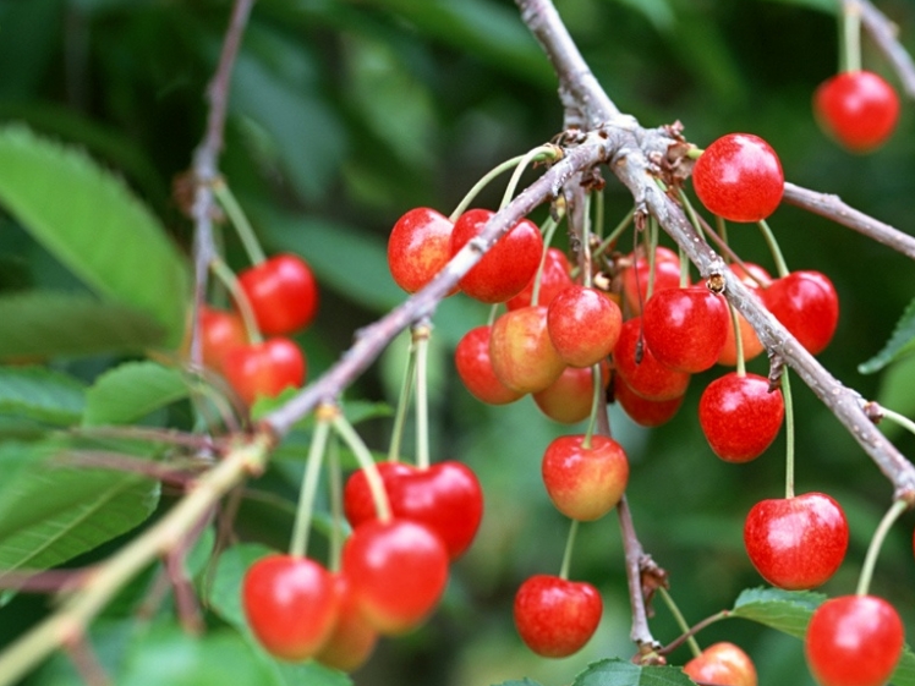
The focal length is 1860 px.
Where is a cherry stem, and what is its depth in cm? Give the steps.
Location: (365, 467)
Edges: (339, 412), (390, 520)
Apparent size = sqrt((390 - 339)**2 + (520 - 412)**2) = 119 px
Actual size ~ 2.3 cm
Distance from the camera = focal length * actual size / apparent size = 1860 * 2.3 / 119 = 35.9 cm
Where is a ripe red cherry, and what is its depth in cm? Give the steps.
Location: (395, 572)
Edges: (384, 523), (406, 630)
Apparent size = sqrt((406 - 384)**2 + (630 - 523)**2) = 109 px
Actual size ~ 2.1 cm
Distance from the camera = focal length * actual size / apparent size = 1860 * 2.1 / 109 = 35.8 cm
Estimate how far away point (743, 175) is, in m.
0.454
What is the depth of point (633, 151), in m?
0.463
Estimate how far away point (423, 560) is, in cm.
35.4
